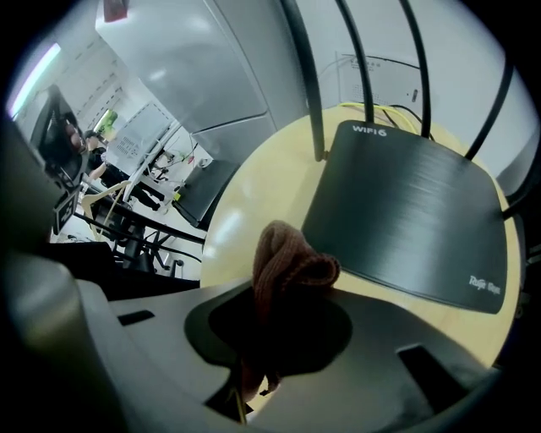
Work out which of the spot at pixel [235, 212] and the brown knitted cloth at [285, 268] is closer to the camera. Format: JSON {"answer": "brown knitted cloth at [285, 268]"}
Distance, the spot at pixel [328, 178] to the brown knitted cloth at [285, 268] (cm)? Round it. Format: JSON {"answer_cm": 8}
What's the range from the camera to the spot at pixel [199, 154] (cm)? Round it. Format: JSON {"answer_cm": 191}
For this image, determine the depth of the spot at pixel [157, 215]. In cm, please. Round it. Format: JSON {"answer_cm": 170}
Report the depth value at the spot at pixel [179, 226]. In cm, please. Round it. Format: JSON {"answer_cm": 137}
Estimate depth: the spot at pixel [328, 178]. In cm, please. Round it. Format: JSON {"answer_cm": 11}
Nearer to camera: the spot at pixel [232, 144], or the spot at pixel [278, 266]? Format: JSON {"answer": "spot at pixel [278, 266]"}
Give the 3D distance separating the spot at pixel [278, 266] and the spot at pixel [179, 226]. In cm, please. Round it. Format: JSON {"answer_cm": 173}
